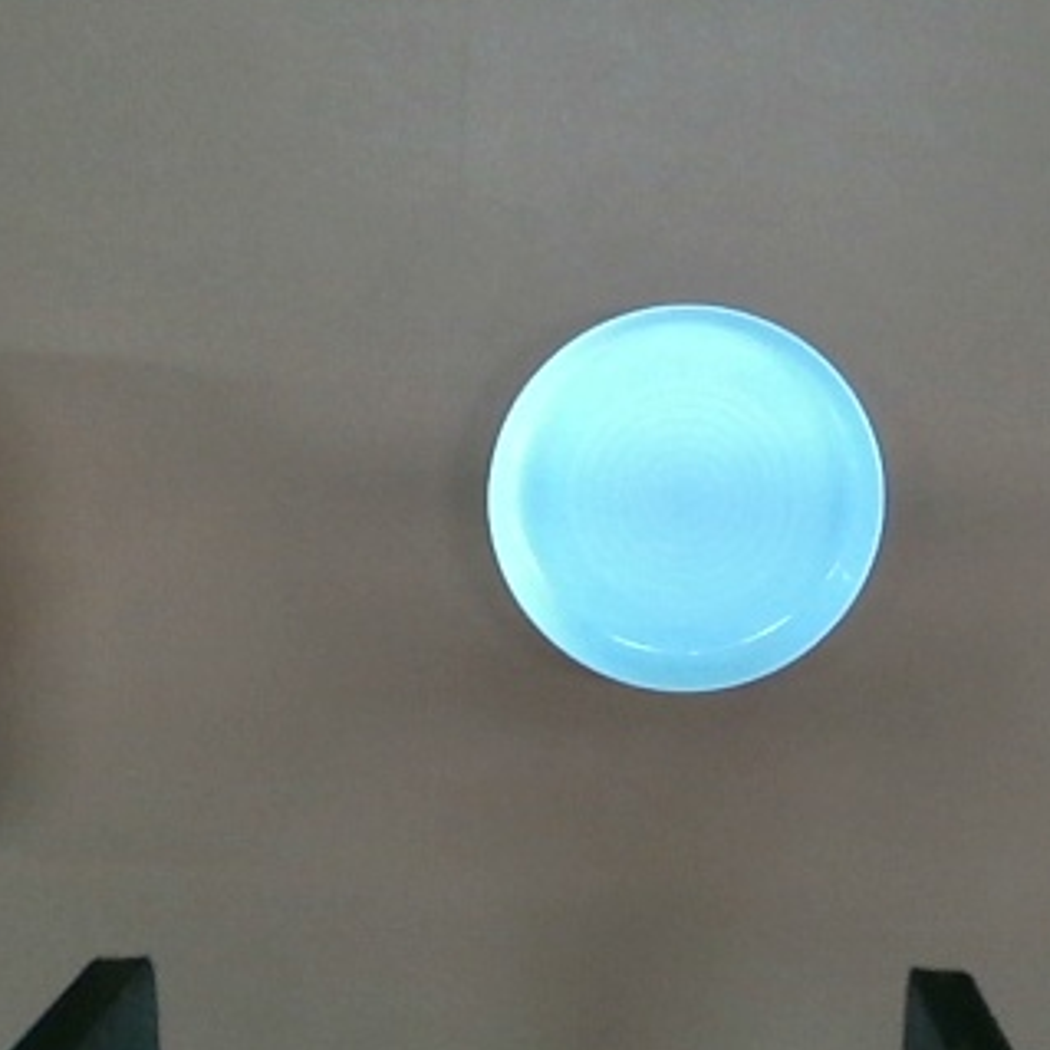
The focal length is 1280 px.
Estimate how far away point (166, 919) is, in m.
0.669
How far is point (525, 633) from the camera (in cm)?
63.1
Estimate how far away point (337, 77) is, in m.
0.571
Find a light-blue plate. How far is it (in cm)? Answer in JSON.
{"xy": [689, 462], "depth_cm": 60.8}
